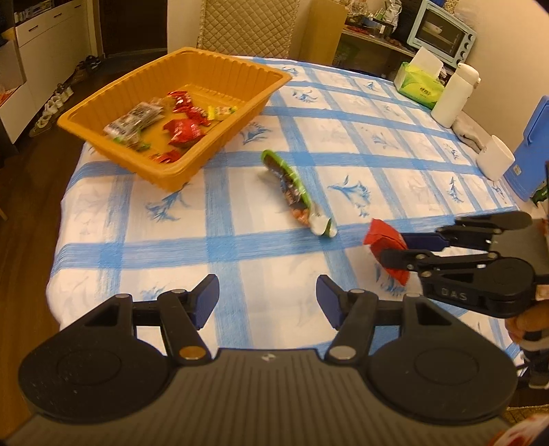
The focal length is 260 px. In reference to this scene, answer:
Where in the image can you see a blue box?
(530, 154)

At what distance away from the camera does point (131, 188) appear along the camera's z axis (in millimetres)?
262

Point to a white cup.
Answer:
[494,163]

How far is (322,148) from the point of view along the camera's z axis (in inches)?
13.94

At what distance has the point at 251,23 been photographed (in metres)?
0.900

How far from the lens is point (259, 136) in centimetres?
34.6

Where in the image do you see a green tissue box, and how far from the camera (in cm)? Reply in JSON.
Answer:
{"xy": [420, 87], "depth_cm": 54.0}

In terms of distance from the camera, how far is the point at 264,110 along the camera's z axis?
1.275ft

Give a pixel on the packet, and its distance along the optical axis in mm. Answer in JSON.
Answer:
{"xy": [383, 237], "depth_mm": 220}

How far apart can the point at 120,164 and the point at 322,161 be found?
262 millimetres

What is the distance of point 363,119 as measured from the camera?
0.432m

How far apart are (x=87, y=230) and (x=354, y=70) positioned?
4.833 feet

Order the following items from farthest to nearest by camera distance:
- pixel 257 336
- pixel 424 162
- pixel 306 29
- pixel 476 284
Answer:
pixel 306 29
pixel 424 162
pixel 257 336
pixel 476 284

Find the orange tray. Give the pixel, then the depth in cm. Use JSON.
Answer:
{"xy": [240, 110], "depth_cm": 26.7}

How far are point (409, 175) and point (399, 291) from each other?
0.208 meters

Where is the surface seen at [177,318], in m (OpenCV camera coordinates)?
(-0.030, 0.034, 0.077)

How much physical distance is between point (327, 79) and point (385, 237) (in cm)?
45.3

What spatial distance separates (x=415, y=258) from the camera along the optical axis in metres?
0.188

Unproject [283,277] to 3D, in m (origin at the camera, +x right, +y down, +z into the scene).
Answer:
(0.014, 0.055, 0.233)

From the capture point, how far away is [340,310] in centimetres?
9.3

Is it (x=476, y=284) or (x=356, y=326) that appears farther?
(x=476, y=284)

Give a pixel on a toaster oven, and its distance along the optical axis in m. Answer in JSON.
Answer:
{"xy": [443, 38], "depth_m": 0.878}

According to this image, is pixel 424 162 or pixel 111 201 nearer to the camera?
pixel 111 201
